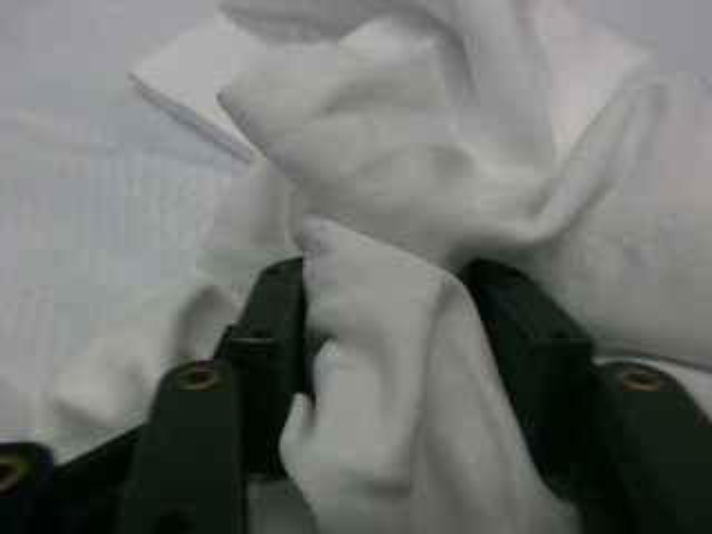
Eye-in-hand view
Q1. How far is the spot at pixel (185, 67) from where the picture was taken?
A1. 20.0cm

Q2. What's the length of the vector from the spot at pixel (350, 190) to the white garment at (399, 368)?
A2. 3.5cm

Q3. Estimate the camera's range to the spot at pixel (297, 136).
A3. 9.3cm

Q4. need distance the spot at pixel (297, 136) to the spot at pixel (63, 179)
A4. 11.1cm

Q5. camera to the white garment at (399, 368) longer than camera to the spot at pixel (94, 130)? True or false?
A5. False

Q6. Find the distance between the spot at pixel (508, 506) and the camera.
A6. 7.3cm

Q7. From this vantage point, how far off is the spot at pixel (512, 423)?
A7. 7.8cm

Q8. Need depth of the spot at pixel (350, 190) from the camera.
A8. 9.1cm

